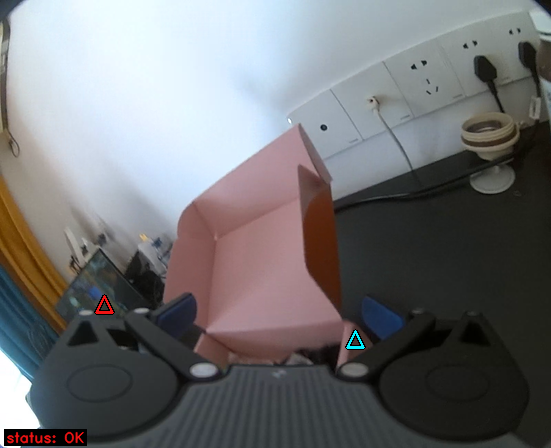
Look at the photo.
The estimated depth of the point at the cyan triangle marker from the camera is 5.7in.
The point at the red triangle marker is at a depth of 25.5in.
